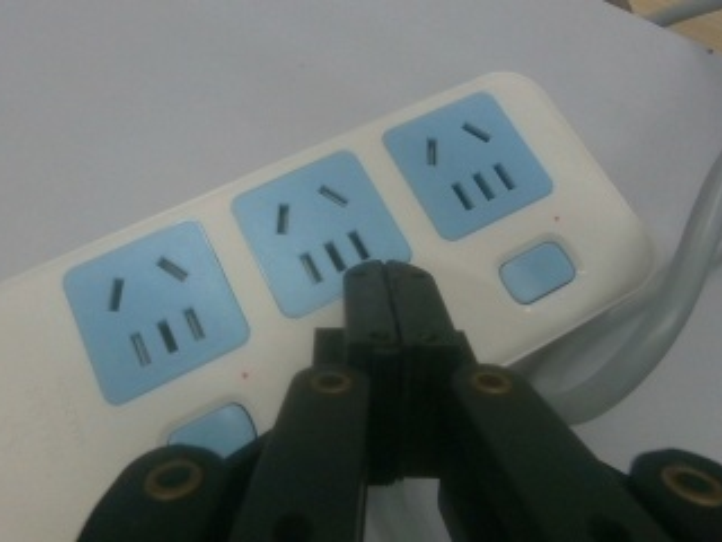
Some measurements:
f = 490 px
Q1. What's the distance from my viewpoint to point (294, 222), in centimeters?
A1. 11.8 centimeters

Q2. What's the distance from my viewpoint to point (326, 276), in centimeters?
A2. 11.4 centimeters

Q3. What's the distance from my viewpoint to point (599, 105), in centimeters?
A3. 17.3 centimeters

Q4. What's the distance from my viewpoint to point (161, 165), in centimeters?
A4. 15.3 centimeters

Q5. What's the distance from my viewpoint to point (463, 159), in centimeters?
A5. 12.6 centimeters

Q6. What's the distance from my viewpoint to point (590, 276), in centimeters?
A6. 12.0 centimeters

